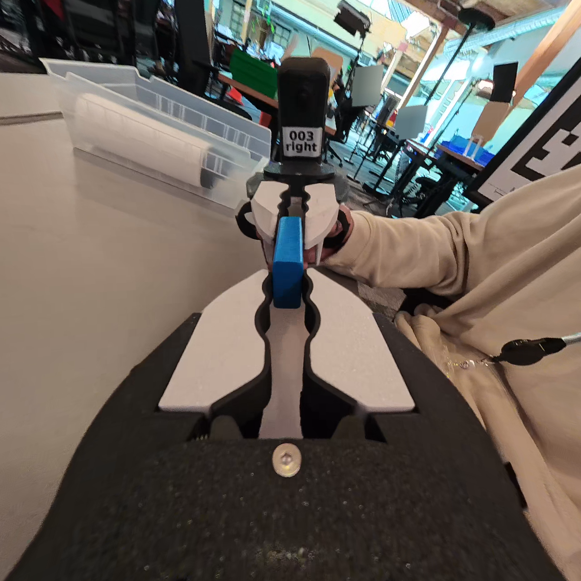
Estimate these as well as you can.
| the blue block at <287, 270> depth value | 11.6 cm |
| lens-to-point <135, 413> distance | 6.1 cm |
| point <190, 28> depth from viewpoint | 158.0 cm |
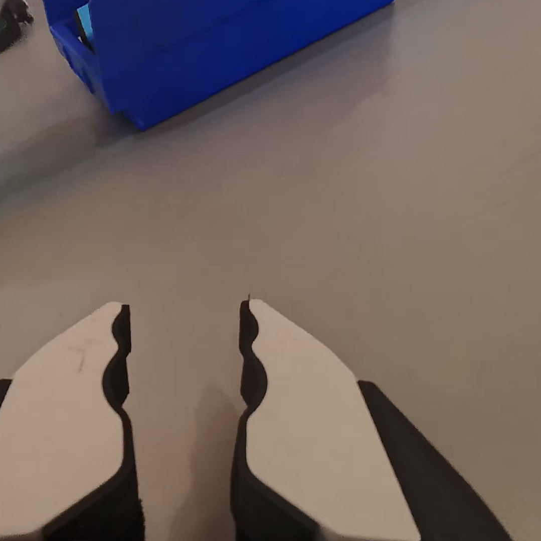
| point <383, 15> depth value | 43.4 cm |
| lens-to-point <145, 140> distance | 36.0 cm |
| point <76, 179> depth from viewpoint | 33.7 cm |
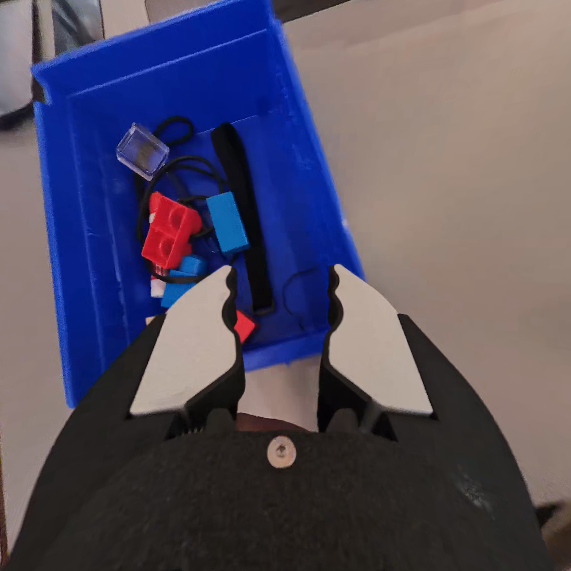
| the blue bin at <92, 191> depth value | 22.6 cm |
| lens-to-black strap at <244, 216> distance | 26.3 cm |
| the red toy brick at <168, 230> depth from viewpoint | 23.6 cm |
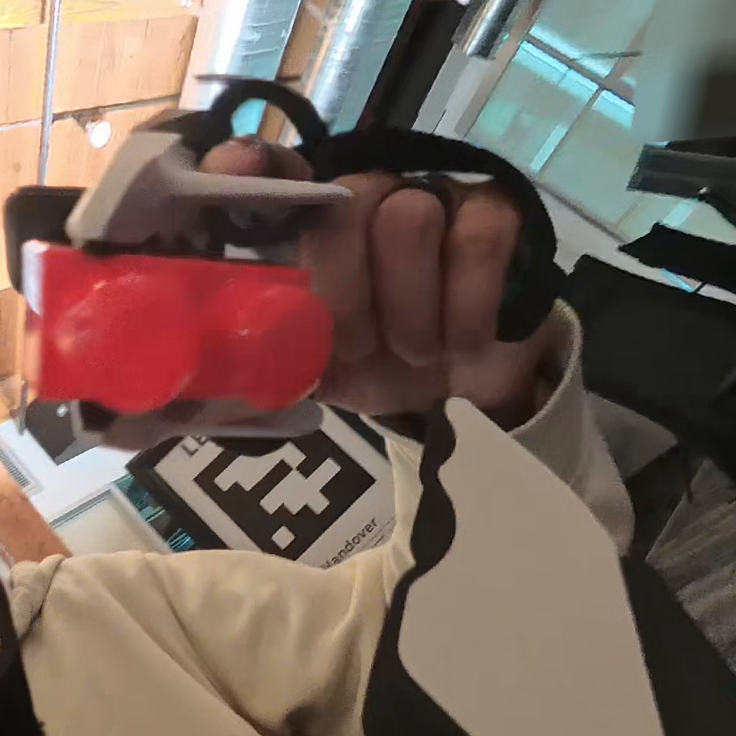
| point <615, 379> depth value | 122.7 cm |
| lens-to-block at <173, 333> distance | 12.3 cm |
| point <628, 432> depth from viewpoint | 461.9 cm |
